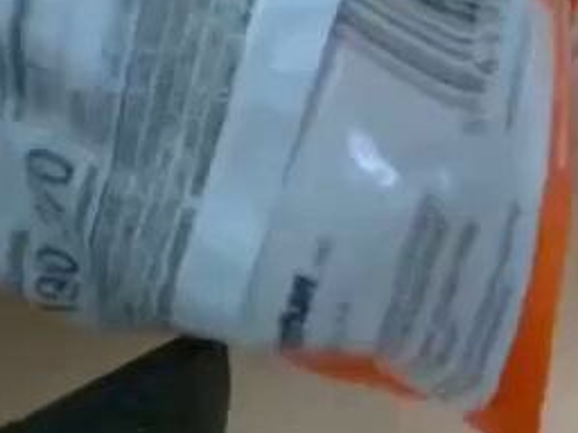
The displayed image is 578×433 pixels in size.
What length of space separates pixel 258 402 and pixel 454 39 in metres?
0.083

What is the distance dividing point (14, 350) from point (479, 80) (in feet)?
0.323

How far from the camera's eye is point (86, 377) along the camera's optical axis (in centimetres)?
13.6

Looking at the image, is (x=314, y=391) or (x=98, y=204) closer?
(x=98, y=204)

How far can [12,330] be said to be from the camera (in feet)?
0.443

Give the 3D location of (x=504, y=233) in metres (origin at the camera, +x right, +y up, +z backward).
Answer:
(0.023, -0.002, -0.075)

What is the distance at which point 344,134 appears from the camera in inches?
2.93

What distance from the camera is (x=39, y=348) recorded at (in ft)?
0.444

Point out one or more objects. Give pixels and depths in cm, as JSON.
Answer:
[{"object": "orange packet", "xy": [226, 107], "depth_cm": 7.5}]

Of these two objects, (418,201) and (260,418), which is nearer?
(418,201)

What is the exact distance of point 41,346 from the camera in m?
0.135

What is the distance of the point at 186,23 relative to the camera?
74 millimetres

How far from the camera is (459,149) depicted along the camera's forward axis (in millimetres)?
74

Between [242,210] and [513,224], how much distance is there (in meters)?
0.028

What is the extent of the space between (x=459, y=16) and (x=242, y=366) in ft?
0.263

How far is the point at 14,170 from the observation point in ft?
0.268

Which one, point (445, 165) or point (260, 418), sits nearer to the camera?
point (445, 165)

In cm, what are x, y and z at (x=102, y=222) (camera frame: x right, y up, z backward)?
(-1.9, -0.1, -8.1)
